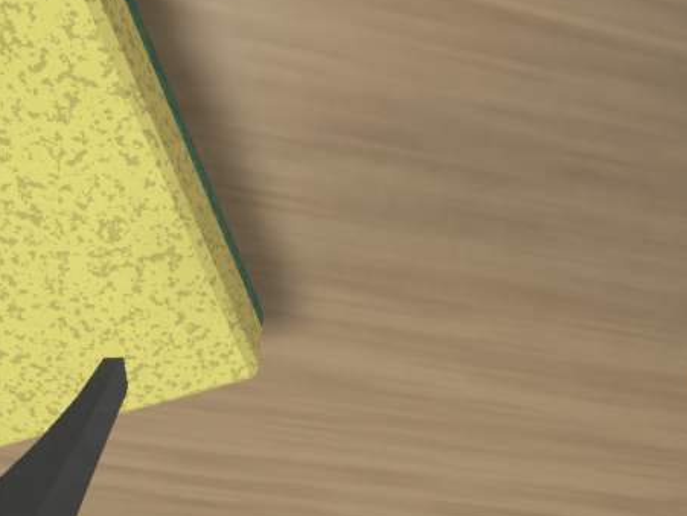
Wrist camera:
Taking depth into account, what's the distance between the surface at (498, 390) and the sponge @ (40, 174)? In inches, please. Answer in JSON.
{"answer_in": 5.2}
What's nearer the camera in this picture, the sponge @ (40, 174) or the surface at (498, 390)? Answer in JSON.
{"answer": "sponge @ (40, 174)"}
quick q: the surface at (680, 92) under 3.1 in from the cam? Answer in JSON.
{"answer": false}
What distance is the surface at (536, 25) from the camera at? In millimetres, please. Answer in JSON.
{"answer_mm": 156}
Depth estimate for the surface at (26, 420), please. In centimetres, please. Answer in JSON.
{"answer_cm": 16.9}
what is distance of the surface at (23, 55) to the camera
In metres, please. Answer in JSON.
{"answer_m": 0.130}
